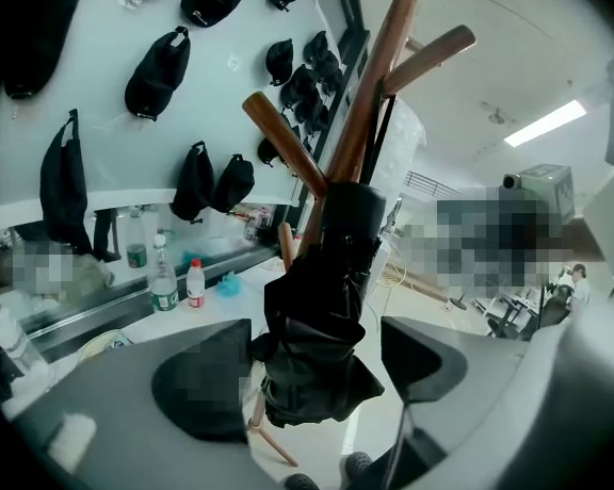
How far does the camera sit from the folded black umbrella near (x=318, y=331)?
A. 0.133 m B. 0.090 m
B
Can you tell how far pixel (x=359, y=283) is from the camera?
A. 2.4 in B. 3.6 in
B
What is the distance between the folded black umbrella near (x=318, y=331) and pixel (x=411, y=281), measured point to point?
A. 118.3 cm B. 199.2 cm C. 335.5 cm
C
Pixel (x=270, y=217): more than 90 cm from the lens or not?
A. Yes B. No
A
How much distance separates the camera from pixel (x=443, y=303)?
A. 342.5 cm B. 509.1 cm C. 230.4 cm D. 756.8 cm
C
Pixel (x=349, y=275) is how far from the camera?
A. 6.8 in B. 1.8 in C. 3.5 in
C
